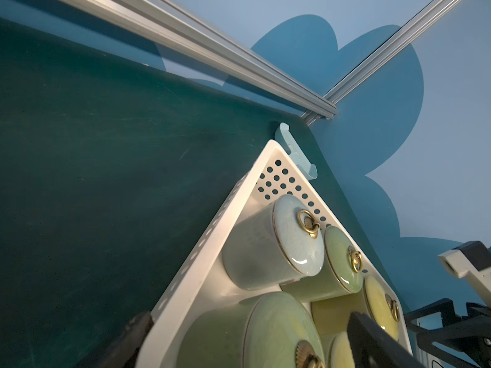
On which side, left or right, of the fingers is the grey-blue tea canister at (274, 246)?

Hmm, right.

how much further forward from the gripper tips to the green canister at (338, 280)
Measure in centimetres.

9.1 centimetres.

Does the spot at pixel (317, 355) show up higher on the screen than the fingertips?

No.

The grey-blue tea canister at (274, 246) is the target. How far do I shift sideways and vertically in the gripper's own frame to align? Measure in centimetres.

It's 1.8 centimetres to the right and 2.7 centimetres down in the gripper's frame.

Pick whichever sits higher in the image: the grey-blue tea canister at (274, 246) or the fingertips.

The grey-blue tea canister at (274, 246) is higher in the image.

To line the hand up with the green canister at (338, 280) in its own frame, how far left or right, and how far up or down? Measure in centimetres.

To center the green canister at (338, 280) on the tool axis, the gripper moves 8.7 centimetres to the right and 7.8 centimetres down.

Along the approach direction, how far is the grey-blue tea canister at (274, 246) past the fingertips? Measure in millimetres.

Roughly 79 millimetres.

